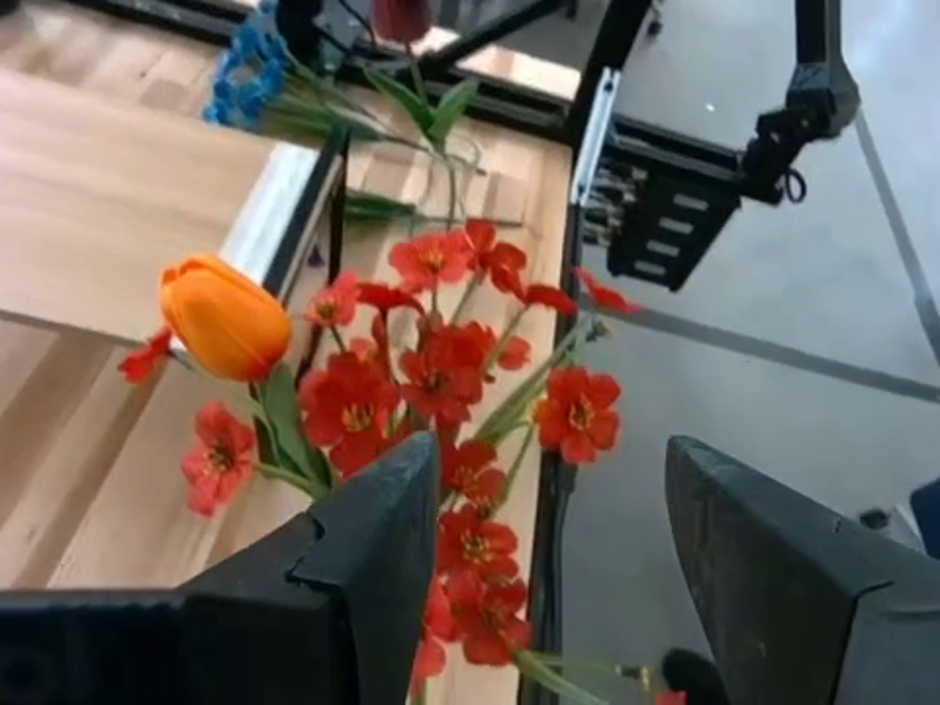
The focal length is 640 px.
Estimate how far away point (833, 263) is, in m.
2.154
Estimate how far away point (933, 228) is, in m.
2.430
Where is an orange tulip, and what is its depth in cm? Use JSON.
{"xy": [228, 320], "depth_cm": 19.7}
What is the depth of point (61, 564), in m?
0.408
